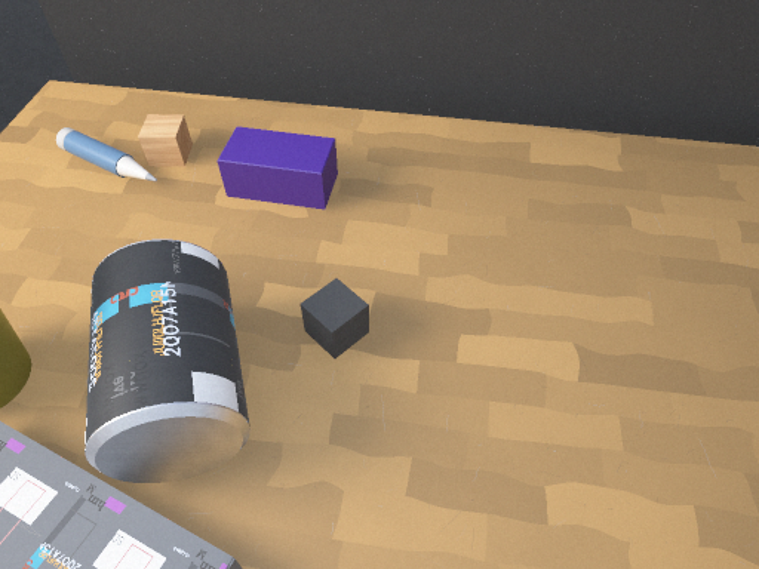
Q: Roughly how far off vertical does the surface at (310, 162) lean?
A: 90 deg
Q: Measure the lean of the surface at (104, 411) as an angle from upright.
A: 57 deg
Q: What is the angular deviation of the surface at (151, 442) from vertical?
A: 0 deg
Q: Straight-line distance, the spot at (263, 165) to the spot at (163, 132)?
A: 0.095 meters
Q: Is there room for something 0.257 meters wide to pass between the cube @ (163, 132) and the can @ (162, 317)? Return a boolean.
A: False
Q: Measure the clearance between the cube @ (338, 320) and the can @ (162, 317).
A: 0.038 meters
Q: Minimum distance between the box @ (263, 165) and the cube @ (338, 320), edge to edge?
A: 0.089 meters
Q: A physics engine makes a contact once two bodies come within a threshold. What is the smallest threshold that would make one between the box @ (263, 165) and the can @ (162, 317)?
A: 0.097 meters
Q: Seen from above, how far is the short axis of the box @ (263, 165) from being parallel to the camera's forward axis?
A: 11 deg
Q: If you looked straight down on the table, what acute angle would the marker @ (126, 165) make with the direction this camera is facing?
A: 59 deg
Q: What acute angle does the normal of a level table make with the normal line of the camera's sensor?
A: 39 deg
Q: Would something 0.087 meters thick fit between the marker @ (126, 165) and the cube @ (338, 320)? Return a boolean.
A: True
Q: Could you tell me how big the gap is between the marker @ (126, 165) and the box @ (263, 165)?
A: 0.053 meters
